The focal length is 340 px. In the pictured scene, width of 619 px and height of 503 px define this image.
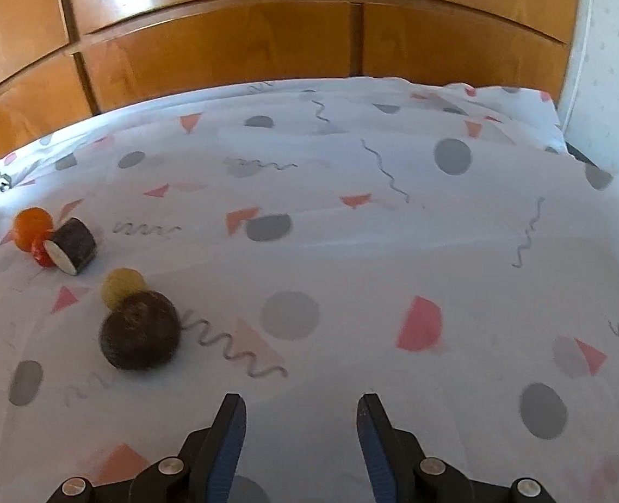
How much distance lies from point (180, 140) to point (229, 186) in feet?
0.36

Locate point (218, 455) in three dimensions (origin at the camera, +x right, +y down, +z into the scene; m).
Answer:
(-0.024, 0.052, 0.073)

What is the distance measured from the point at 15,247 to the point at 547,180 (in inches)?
18.81

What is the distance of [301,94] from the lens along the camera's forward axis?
40.3cm

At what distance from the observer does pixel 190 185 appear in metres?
0.27

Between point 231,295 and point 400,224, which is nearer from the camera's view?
point 231,295

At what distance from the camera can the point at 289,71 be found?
0.42 meters

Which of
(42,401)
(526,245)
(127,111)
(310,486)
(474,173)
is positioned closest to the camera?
(310,486)

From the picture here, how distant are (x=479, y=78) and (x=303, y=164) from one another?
0.37 m

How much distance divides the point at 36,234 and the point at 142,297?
0.16 metres

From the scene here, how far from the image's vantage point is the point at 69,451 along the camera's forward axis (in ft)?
0.35

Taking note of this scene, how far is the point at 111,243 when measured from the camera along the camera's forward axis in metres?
0.22

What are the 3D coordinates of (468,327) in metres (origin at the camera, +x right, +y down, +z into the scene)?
(0.085, 0.037, 0.161)

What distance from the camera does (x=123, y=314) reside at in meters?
0.15

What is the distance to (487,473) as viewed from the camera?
0.10m

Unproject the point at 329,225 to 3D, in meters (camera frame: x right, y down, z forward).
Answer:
(0.013, -0.017, 0.223)

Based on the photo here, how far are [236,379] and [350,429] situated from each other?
0.185 feet

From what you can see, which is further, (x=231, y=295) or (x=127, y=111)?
(x=127, y=111)

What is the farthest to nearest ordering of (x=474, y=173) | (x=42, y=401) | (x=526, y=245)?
(x=474, y=173)
(x=526, y=245)
(x=42, y=401)

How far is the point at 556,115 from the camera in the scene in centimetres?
33.7

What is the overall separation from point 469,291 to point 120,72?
0.51 m

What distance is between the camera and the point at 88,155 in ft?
1.03

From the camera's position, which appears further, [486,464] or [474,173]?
[474,173]
